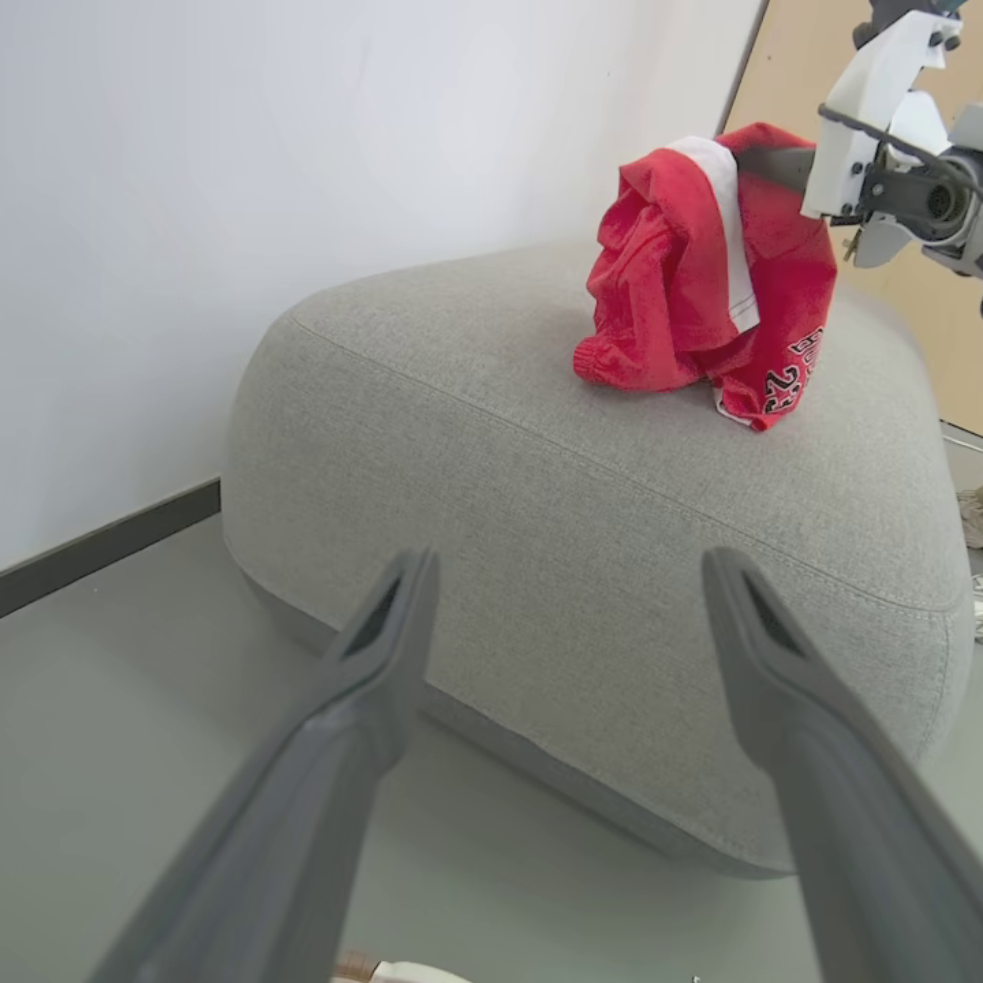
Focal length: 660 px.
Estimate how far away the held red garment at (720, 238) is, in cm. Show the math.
Physical span ~ 15.7 cm
Endpoints: (688, 385), (745, 128)
Span in pixels = sqrt((745 - 688)**2 + (385 - 128)**2) = 263 px
Depth = focal length * physical span / span in pixels = 660 * 15.7 / 263 = 39.4 cm
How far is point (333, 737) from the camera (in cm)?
7.4
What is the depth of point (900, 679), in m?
0.40
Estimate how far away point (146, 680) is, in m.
0.60
